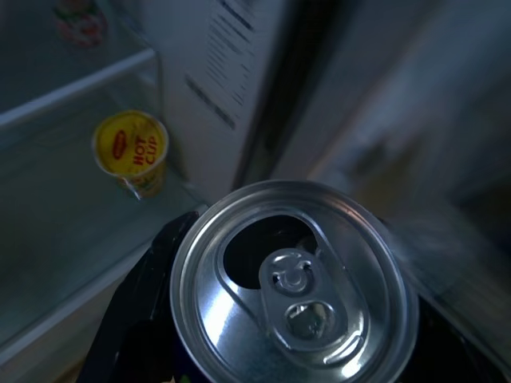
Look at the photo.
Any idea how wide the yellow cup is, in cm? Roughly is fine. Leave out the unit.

10

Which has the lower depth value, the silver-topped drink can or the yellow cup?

silver-topped drink can

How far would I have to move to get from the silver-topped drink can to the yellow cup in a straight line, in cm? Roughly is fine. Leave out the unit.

40

